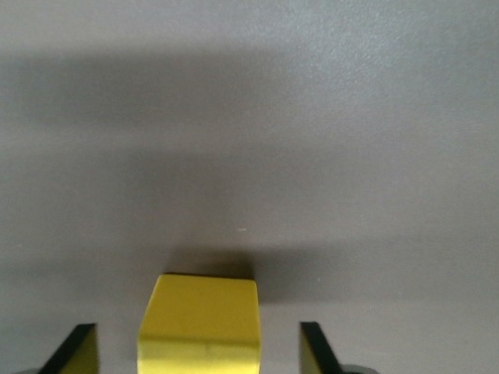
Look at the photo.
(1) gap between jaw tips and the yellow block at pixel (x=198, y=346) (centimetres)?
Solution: Approximately 1.7 centimetres.
